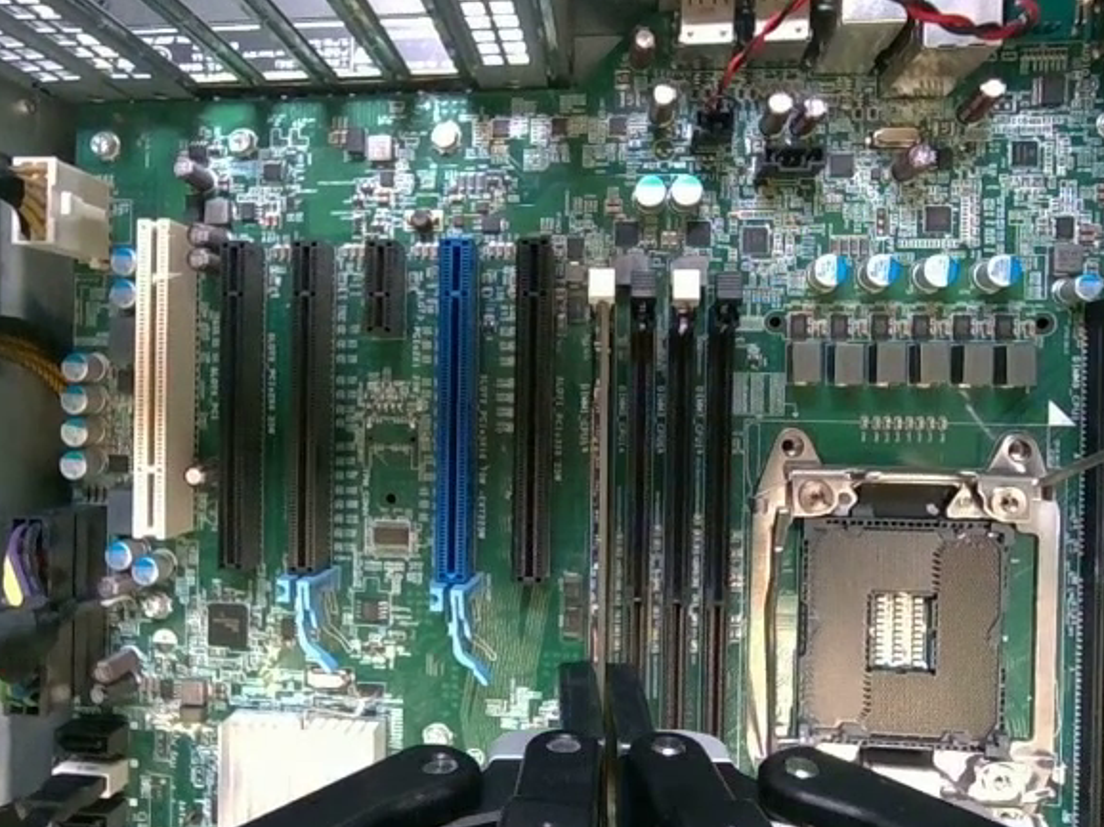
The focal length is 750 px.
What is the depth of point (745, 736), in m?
0.197
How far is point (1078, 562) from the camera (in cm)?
18.9
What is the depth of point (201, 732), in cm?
21.5
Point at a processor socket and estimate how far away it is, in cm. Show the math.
Pixel: (906, 633)
Opposite edges: (896, 743), (908, 522)
Size in pixels = sqrt((908 - 896)^2 + (743 - 522)^2) = 221 px
Actual size ≈ 5.7 cm
Depth = focal length * actual size / size in pixels = 750 * 5.7 / 221 = 19.3 cm
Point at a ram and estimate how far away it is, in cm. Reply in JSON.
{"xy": [602, 491], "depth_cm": 19.8}
